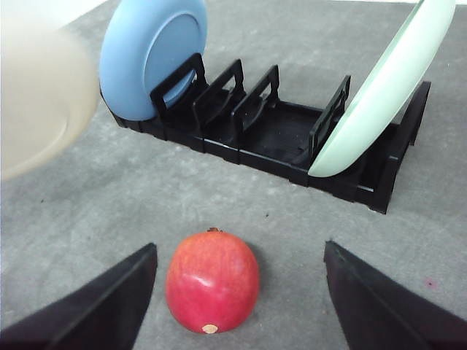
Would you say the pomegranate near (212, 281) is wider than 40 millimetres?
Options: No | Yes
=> Yes
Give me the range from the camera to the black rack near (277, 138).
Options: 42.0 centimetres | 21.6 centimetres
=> 42.0 centimetres
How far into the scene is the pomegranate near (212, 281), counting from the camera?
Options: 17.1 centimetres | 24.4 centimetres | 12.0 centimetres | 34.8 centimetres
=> 24.4 centimetres
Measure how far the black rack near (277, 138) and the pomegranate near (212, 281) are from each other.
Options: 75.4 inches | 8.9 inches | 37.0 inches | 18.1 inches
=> 8.9 inches
